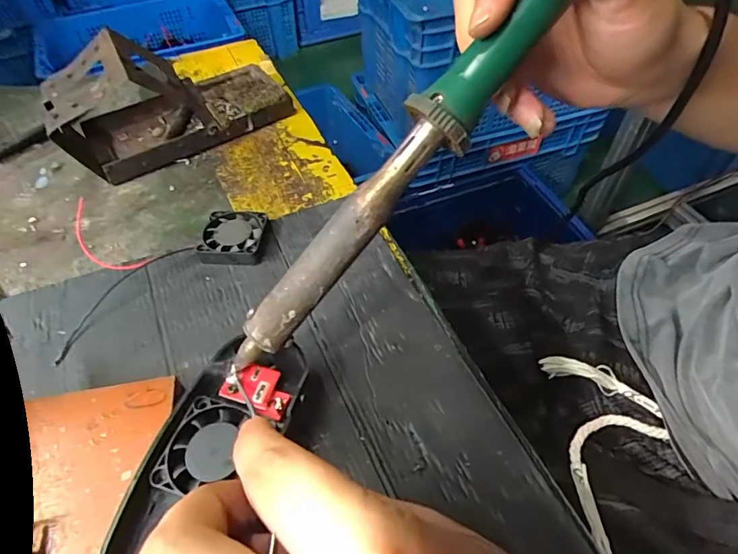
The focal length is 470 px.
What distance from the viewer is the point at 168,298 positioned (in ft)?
0.95

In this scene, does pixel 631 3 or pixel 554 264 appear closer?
pixel 631 3

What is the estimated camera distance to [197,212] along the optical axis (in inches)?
13.54

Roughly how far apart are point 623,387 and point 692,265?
138mm

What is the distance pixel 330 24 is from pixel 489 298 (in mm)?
1812

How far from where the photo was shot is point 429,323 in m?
0.28

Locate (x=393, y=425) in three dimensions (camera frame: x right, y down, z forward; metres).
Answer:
(0.012, 0.074, 0.236)

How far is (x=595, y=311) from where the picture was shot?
39.9 cm

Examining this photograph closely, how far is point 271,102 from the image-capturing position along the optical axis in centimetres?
39.2

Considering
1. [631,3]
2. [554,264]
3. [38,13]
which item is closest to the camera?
[631,3]

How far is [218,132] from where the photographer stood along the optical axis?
1.261 ft

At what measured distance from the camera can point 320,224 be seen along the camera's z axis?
32.6 cm

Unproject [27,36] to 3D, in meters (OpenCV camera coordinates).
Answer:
(-1.069, -0.755, 1.479)

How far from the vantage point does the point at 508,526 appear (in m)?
0.21

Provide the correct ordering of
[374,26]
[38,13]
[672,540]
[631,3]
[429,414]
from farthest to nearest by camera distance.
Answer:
[38,13], [374,26], [672,540], [429,414], [631,3]

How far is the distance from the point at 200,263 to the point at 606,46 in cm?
25.3

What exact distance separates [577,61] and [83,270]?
321 mm

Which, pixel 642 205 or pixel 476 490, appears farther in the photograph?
pixel 642 205

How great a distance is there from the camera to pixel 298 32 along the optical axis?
1891 millimetres

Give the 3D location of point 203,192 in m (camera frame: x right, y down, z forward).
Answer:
(-0.126, -0.064, 0.358)

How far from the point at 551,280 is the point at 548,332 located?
6.9cm

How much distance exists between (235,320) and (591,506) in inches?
9.70

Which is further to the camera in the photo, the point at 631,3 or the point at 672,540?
the point at 672,540
